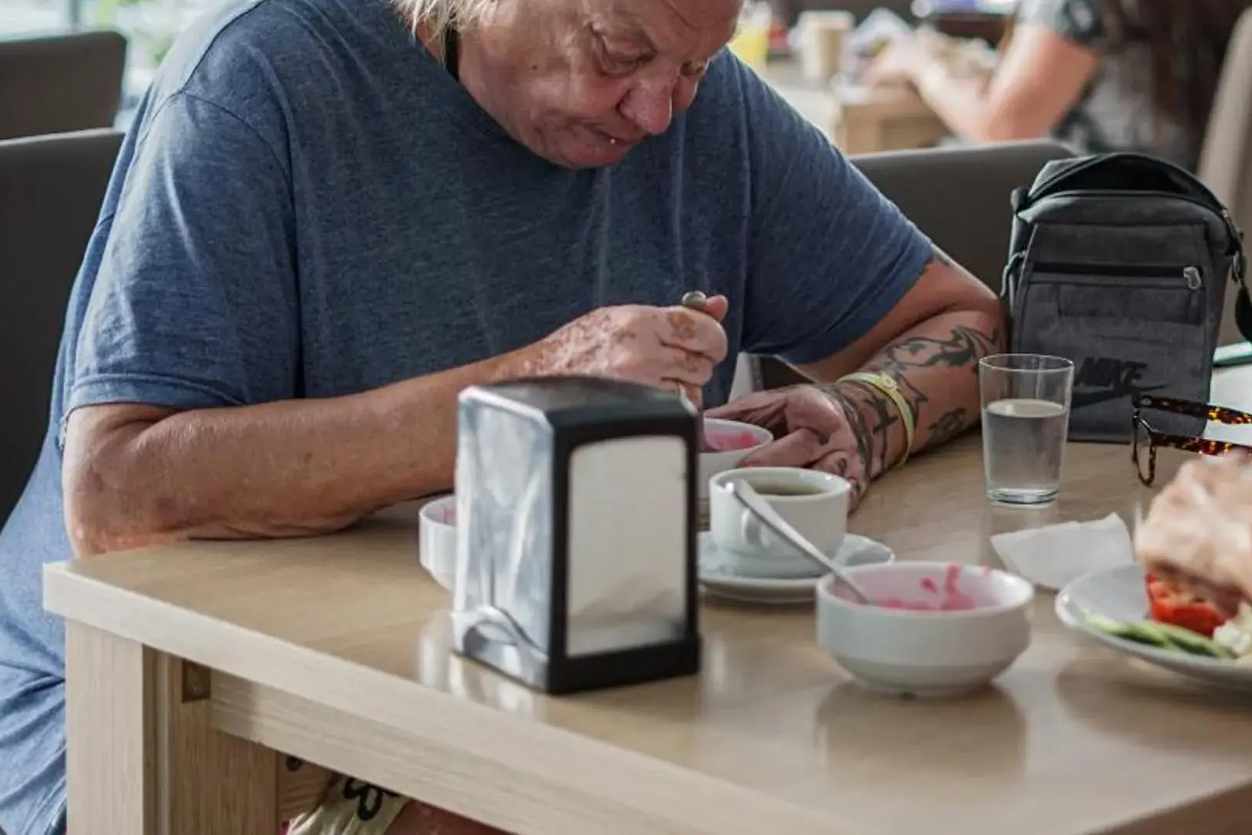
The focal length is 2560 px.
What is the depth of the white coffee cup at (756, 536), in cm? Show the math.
Opposite edges: (709, 521), (846, 521)
True size ≈ 7.9 cm
Size in pixels = 846 - 709 = 137 px
Depth = focal length × true size / size in pixels = 2560 × 7.9 / 137 = 147.6 cm
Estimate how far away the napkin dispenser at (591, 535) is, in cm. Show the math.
Opposite edges: (575, 375), (575, 692)
True size ≈ 15.8 cm
Size in pixels = 692 - 375 = 317 px
Depth = focal length × true size / size in pixels = 2560 × 15.8 / 317 = 127.6 cm
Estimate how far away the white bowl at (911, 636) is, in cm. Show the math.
Opposite edges: (816, 628), (1030, 628)
True size ≈ 10.7 cm
Size in pixels = 1030 - 816 = 214 px
Depth = focal length × true size / size in pixels = 2560 × 10.7 / 214 = 128.0 cm
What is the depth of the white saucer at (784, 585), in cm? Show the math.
Opposite edges: (699, 558), (893, 560)
True size ≈ 10.9 cm
Size in pixels = √((893 - 699)² + (560 - 558)²) = 194 px
Depth = focal length × true size / size in pixels = 2560 × 10.9 / 194 = 143.8 cm
